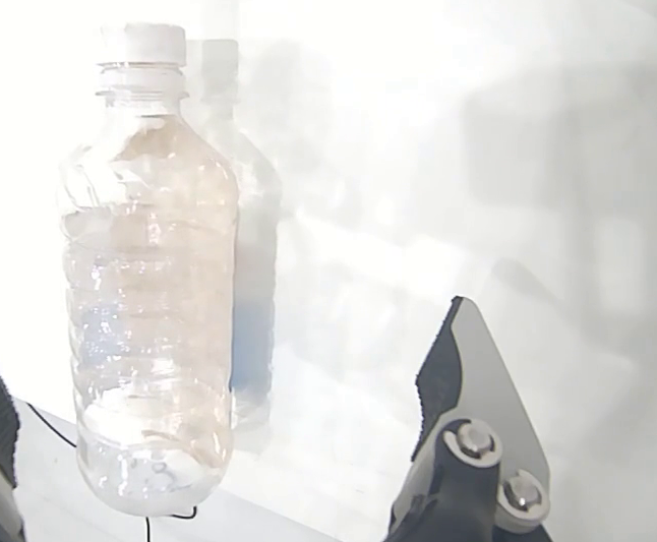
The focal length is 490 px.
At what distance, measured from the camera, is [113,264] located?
15.3cm

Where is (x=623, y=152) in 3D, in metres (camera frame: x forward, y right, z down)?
(0.154, 0.081, -0.033)

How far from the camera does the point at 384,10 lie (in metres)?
0.157

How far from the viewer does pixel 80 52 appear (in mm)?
189

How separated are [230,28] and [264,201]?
6.3 cm

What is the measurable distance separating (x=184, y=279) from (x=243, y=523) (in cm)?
113.8

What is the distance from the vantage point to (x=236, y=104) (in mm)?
179

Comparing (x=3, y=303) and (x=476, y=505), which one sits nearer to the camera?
(x=476, y=505)

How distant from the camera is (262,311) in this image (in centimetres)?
20.3

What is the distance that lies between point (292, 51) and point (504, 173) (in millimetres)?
79

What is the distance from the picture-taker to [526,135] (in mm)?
159

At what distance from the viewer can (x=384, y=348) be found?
0.193 meters

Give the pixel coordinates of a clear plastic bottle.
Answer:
[154, 263]

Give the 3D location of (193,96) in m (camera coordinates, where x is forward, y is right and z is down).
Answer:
(0.182, -0.051, -0.068)

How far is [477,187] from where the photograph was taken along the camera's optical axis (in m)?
0.167

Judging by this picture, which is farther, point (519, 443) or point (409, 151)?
point (409, 151)

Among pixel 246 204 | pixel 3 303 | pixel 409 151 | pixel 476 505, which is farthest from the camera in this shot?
pixel 3 303

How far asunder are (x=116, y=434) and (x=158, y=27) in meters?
0.141
